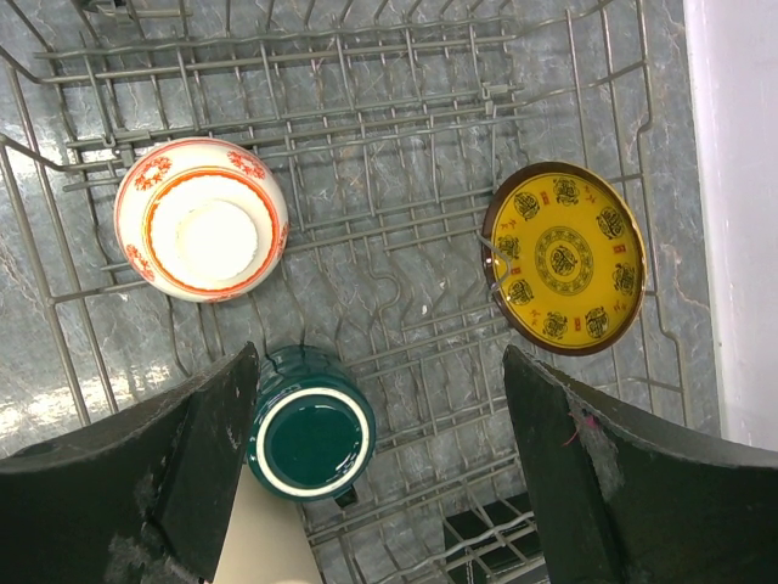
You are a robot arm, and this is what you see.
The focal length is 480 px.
Q: To blur out the part of the gold-brown patterned plate at (565, 258) for privacy, which half of the image can stay sharp, left or right?
A: left
Q: Sorting detections by x descending, would the beige tumbler at (261, 542) come before or after an object sitting exactly at the image centre?
A: after
Q: After giving the photo a quarter turn to the right, is the gripper above or below the beige tumbler at (261, 542)?
A: below
Q: Relative to the red-and-white bowl at (201, 219), is steering to the right a move away from or toward it?
A: away from
